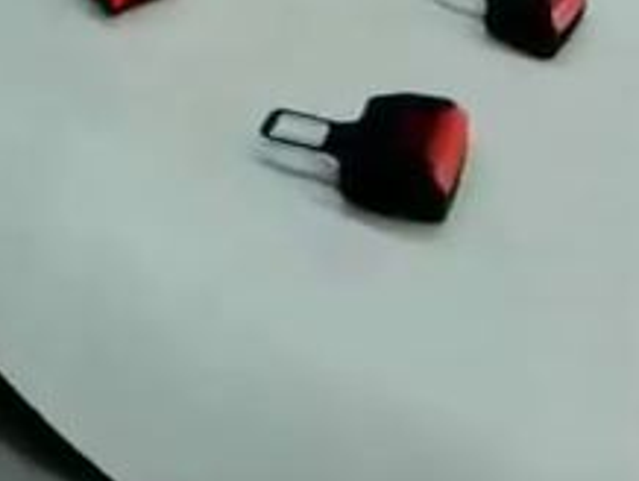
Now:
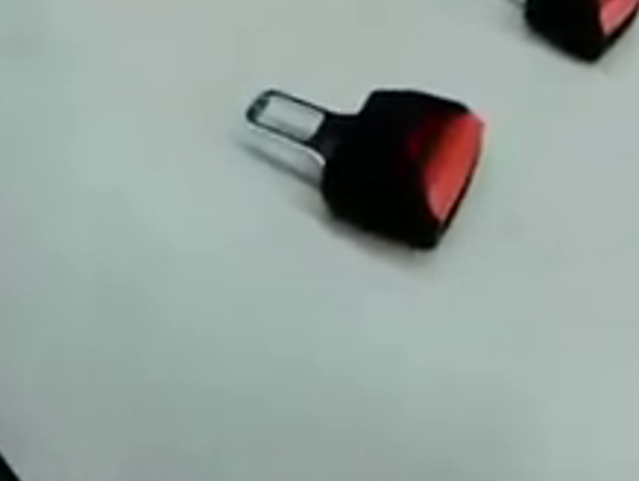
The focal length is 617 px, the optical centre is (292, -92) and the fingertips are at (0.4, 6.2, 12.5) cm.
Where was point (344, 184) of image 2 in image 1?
[358, 180]
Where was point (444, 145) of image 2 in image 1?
[439, 136]
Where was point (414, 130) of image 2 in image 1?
[411, 127]
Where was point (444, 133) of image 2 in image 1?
[437, 126]
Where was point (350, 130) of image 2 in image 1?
[354, 135]
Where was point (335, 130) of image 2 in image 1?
[341, 136]
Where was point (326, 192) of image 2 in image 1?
[343, 188]
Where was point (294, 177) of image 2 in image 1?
[311, 180]
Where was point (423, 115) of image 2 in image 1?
[417, 114]
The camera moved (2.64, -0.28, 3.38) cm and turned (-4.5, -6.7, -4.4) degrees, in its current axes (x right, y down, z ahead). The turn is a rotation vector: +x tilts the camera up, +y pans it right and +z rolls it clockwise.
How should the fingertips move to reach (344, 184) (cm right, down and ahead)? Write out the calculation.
Match in image 1: (358, 180)
Lens distortion: significant, but it mostly cancels in the depth
With the camera's turn undone = (358, 180) rotated by (4.5, 6.7, 4.4) degrees = (410, 135)
Parallax in x = 410 - 344 = 66 px
Pixels from centre = 410 - 292 = 118 px
Depth = (focal length * move right - pixels from centre * move ahead) / parallax = (617 * 2.64 - 118 * 3.38) / 66 = (1628.88 - 398.84) / 66 = 1230.04 / 66 = 18.6 cm
Right of the camera: about 1.7 cm
Down from the camera: about 9.0 cm
Offset = (right, down, depth) - fingertips = (1.7, 9.0, 18.6) - (0.4, 6.2, 12.5) = (1.3, 2.8, 6.1) cm
Would the fingertips close on that exact spot? no
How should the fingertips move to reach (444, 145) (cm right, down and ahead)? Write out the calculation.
Match in image 1: (439, 136)
Lens distortion: significant, but it mostly cancels in the depth
With the camera's turn undone = (439, 136) rotated by (4.5, 6.7, 4.4) degrees = (496, 102)
Parallax in x = 496 - 444 = 52 px
Pixels from centre = 496 - 292 = 204 px
Depth = (focal length * move right - pixels from centre * move ahead) / parallax = (617 * 2.64 - 204 * 3.38) / 52 = (1628.88 - 689.52) / 52 = 939.36 / 52 = 18.1 cm
Right of the camera: about 4.8 cm
Down from the camera: about 7.5 cm
Offset = (right, down, depth) - fingertips = (4.8, 7.5, 18.1) - (0.4, 6.2, 12.5) = (4.4, 1.3, 5.6) cm
Would the fingertips close on that exact spot? no
